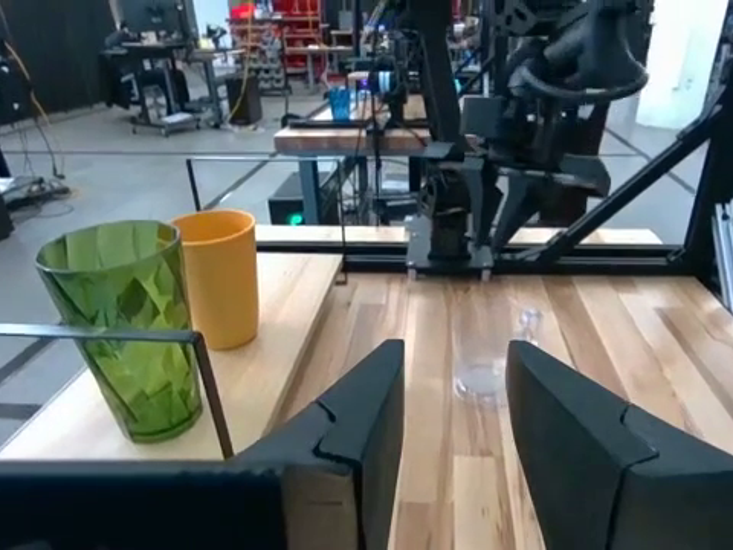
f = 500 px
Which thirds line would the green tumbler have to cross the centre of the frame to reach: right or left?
Right.
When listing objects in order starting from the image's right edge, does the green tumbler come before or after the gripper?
After.
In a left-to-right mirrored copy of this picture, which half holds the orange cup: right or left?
Right.
